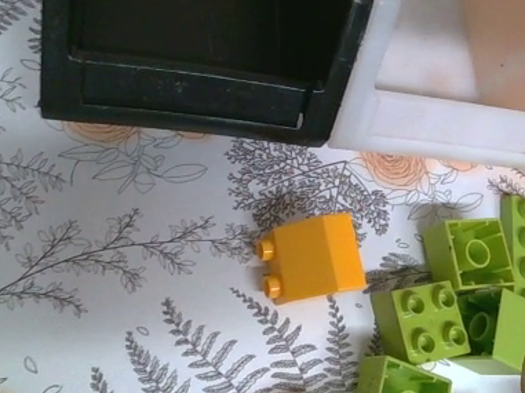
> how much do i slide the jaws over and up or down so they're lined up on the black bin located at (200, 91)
2.0cm left and 0.4cm up
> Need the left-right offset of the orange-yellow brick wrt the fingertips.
2.4cm right
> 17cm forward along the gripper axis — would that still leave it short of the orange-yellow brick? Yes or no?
no
